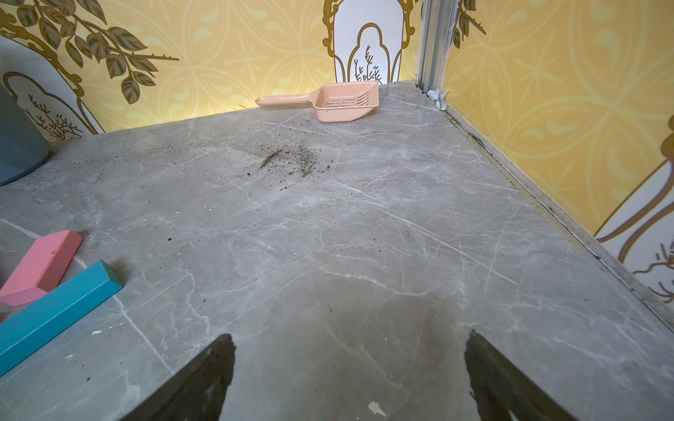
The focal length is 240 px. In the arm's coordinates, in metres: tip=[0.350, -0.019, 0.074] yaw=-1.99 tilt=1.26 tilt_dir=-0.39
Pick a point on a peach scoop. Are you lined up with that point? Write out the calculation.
Peach scoop: pixel (343, 104)
Where the gripper would land if lowered vertically: (355, 388)
Error right in the image ≈ -0.011 m
Error up in the image ≈ 0.342 m
Image right, in the arm's axes = (cos(yaw), sin(yaw)) = (cos(-1.99), sin(-1.99)) = (-0.407, -0.913)
Image up, in the arm's axes = (-sin(yaw), cos(yaw)) = (0.913, -0.407)
Move = error right × image right + error up × image up = -0.011 × (-0.407, -0.913) + 0.342 × (0.913, -0.407) = (0.317, -0.129) m
New position = tip + move = (0.350, -0.019) + (0.317, -0.129) = (0.667, -0.148) m
Distance to move = √(0.317² + (-0.129)²) = 0.342 m
Lined up (within 0.02 m)? 0.342 ≥ 0.02, so no
